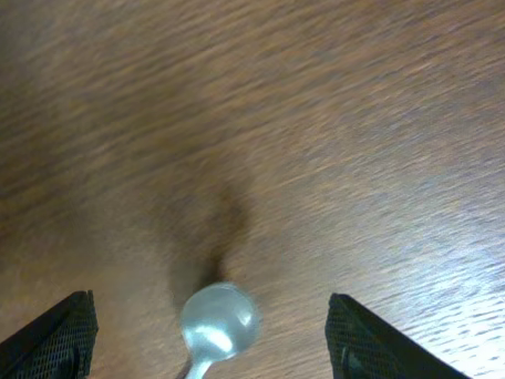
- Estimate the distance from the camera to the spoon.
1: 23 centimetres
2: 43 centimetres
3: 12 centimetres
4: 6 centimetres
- 3
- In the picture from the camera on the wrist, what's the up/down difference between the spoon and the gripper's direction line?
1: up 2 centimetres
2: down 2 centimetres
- 2
